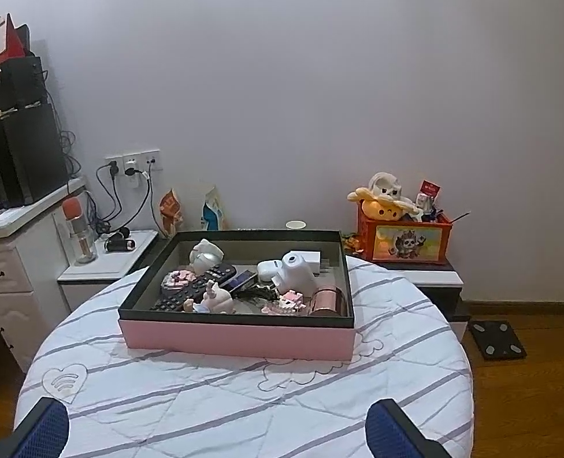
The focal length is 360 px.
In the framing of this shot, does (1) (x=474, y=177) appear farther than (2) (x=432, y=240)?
Yes

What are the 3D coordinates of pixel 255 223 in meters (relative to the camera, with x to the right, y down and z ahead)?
(-0.106, -0.021, 1.452)

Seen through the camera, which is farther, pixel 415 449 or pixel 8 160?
pixel 8 160

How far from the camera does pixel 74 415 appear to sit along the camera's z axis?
0.291 meters

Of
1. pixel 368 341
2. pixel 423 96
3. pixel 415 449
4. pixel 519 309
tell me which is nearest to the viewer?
pixel 415 449

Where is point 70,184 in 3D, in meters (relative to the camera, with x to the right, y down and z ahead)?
(-0.844, -0.218, 1.269)

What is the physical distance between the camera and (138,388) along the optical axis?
0.336 m

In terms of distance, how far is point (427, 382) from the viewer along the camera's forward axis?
34.1 cm

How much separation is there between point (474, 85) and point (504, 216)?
22.75 inches

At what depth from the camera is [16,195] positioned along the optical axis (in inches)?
41.19

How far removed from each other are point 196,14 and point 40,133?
74.0 centimetres

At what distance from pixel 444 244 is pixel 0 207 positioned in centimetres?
168.6

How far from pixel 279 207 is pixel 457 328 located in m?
0.824

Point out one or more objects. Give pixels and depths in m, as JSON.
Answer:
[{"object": "white boxy gadget", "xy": [292, 271], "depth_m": 0.477}, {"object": "orange toy box", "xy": [402, 241], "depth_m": 1.198}, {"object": "rose-gold cylinder", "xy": [328, 300], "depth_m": 0.416}, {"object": "pink-sided tray", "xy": [238, 339], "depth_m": 0.381}, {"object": "pale figurine", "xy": [218, 300], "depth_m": 0.431}]

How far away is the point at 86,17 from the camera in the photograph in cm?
110.2

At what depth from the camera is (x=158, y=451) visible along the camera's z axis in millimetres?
263

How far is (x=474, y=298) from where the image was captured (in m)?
1.549

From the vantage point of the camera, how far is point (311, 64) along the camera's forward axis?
47.65 inches
